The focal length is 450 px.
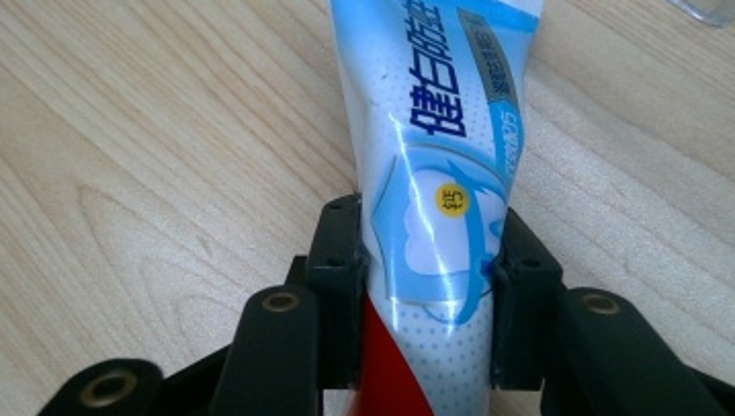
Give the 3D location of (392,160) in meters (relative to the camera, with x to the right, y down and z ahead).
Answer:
(0.004, -0.008, 0.077)

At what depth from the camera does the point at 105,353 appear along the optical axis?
0.119 metres

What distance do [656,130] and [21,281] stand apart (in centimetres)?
17.6

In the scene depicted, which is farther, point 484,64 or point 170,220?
point 170,220

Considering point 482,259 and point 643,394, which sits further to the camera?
point 482,259

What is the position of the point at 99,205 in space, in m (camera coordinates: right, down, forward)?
(-0.076, -0.001, 0.128)

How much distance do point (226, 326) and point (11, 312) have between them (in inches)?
2.50

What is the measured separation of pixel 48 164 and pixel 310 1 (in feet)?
0.300

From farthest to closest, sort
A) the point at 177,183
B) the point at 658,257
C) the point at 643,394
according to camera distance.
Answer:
the point at 177,183 > the point at 658,257 > the point at 643,394

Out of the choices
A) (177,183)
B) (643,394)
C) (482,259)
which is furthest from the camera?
(177,183)

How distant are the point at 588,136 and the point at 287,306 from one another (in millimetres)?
88

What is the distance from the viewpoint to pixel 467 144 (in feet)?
0.258

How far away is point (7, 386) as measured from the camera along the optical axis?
121mm

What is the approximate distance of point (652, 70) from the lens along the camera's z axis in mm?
114

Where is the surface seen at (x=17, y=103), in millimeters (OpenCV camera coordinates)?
(-108, -32, 139)

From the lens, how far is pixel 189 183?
126mm

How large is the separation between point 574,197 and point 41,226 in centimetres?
14.7

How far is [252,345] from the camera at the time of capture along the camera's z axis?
0.206ft

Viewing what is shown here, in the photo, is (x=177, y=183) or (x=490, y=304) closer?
(x=490, y=304)

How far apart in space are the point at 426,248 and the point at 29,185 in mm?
124

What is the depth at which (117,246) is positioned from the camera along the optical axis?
125 millimetres

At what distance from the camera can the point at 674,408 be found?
50mm

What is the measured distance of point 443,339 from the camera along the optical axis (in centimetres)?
7.4
